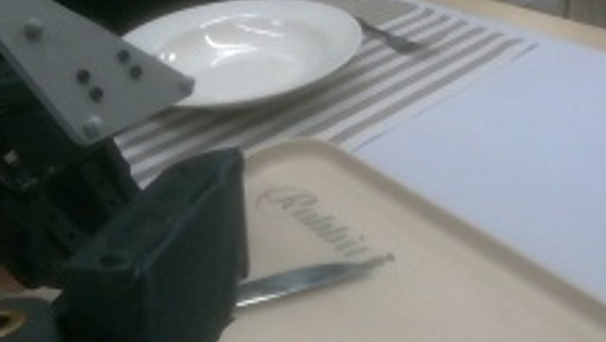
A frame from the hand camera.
depth offset the surface at (x=582, y=176) relative to the surface at (x=526, y=307) (centimetres):
8.5
depth offset the surface at (x=187, y=87) relative to the surface at (x=56, y=68) (centimetres):
4.4
depth offset the surface at (x=590, y=1) relative to the surface at (x=487, y=321) (centimetres):
102.9
lens-to-surface at (x=45, y=162) distance (centimetres):
25.2
